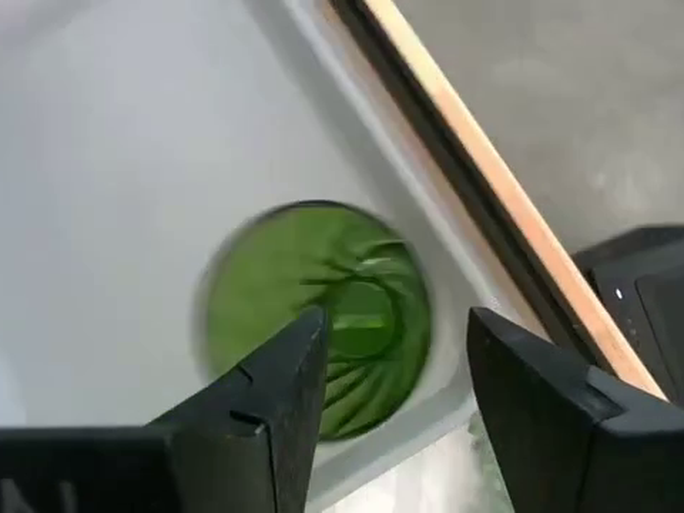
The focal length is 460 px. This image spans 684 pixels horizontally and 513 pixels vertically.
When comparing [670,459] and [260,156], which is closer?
[670,459]

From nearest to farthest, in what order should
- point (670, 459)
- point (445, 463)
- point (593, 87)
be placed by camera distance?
point (670, 459) → point (445, 463) → point (593, 87)

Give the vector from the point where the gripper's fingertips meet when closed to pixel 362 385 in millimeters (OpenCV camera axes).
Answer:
(-1, 72, 218)

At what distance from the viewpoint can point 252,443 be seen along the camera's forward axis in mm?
56

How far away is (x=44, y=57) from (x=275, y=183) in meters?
0.245

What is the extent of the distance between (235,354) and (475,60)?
126.4 centimetres

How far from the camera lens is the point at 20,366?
374 mm

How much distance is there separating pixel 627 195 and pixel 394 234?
44.74 inches

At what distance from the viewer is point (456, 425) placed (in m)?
0.310

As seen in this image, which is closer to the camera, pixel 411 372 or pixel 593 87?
pixel 411 372

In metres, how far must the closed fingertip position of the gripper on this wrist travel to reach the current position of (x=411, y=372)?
0.225

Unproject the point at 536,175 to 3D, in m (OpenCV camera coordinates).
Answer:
(0.538, -0.222, 1.251)

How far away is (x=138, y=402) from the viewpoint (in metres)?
0.352

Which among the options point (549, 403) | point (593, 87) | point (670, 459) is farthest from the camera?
point (593, 87)

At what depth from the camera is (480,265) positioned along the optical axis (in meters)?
0.331

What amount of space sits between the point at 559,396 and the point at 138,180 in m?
0.383

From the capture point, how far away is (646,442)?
48 mm

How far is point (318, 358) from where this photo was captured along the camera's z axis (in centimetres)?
9.0

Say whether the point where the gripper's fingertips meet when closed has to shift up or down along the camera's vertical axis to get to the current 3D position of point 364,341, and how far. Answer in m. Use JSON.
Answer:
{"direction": "down", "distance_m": 0.042}

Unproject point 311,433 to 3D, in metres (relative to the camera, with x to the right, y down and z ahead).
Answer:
(-0.006, 0.033, 0.087)

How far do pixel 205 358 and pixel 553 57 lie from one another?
53.02 inches

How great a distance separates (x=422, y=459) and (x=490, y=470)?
0.048 meters

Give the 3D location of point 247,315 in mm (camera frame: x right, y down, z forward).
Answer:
(-70, 44, 349)

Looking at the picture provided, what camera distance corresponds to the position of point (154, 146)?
386mm

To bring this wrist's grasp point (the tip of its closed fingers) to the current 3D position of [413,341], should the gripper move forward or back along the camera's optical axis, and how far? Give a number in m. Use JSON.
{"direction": "forward", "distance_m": 0.217}

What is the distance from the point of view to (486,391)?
0.301ft

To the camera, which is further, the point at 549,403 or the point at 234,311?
the point at 234,311
